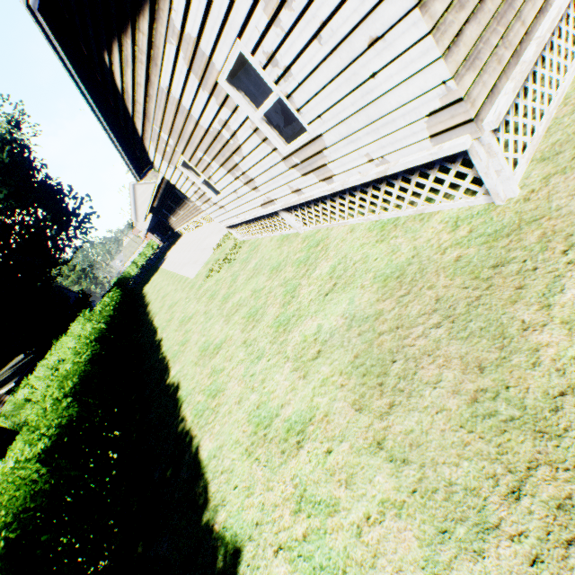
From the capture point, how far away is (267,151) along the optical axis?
5.61 metres

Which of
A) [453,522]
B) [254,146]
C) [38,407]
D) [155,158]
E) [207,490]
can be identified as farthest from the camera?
[155,158]

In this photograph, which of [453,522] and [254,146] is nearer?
[453,522]

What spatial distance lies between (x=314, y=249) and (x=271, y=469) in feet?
14.9

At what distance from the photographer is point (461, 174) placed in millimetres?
4570

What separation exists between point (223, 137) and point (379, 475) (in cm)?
642

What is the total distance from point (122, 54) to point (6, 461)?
8.30 m

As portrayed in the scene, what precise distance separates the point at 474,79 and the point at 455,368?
9.71 feet

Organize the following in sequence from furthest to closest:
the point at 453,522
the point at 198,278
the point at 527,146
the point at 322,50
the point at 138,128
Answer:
the point at 198,278 → the point at 138,128 → the point at 527,146 → the point at 322,50 → the point at 453,522

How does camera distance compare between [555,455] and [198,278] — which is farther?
[198,278]

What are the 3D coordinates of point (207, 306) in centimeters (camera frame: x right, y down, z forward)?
(-280, 68, 1012)

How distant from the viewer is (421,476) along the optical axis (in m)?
2.49

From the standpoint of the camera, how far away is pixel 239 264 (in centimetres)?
1049

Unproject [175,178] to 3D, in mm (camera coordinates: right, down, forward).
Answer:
(-3994, -3898, 10266)

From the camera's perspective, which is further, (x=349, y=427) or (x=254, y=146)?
(x=254, y=146)

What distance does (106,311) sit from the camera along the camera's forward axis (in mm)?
17812

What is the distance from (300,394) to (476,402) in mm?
2269

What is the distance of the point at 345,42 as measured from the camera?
308 centimetres

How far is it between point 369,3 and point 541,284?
3092mm

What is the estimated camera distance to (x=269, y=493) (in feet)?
11.5

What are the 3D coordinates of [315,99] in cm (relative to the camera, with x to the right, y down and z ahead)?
(39, -257, 392)

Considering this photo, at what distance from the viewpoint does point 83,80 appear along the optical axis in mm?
6637

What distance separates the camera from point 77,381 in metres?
7.66
